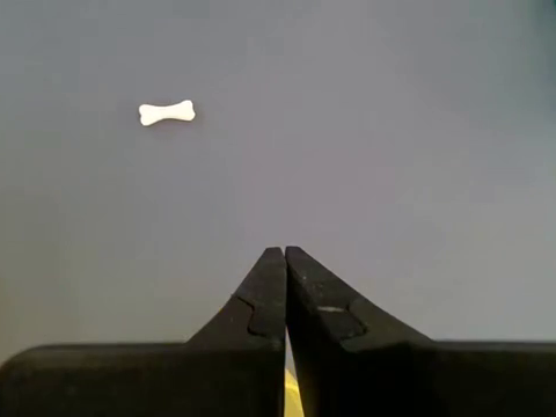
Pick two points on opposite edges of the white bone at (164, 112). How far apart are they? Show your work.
Actual size ≈ 2.4 cm
Edges: (141, 115), (192, 110)
Size in the image = sqrt((192 - 141)^2 + (115 - 110)^2) = 51 px
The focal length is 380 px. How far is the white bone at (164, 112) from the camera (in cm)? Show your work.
Depth = focal length * actual size / size in the image = 380 * 2.4 / 51 = 17.9 cm
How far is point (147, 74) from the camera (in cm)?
17.6
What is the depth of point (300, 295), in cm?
8.0
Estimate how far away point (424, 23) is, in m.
0.205
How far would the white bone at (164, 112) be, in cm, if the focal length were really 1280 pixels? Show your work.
Depth = focal length * actual size / size in the image = 1280 * 2.4 / 51 = 60.2 cm
